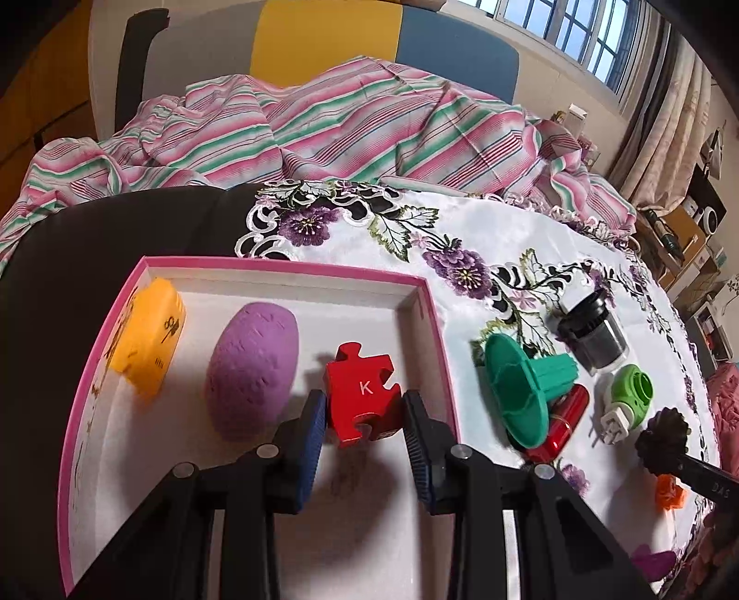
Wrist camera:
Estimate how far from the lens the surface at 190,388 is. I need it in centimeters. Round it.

13

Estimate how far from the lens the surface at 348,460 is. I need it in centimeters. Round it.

13

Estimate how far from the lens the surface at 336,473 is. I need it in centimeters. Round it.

12

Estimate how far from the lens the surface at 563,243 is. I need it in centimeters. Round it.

30

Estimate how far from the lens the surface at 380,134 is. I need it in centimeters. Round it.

40

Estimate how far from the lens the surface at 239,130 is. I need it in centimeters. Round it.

37

